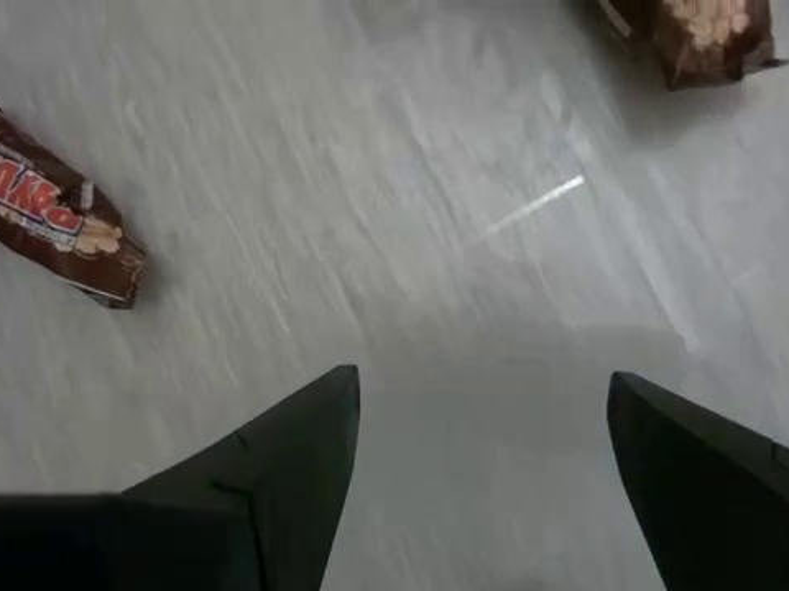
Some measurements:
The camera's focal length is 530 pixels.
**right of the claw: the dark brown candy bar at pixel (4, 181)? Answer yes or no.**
No.

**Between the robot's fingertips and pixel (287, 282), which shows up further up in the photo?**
Pixel (287, 282).

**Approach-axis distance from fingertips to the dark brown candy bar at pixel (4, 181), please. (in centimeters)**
7.6

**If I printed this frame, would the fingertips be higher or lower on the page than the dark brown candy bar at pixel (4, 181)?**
Lower.

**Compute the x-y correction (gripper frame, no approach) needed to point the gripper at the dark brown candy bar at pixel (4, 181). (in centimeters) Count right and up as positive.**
[-15.1, 3.1]

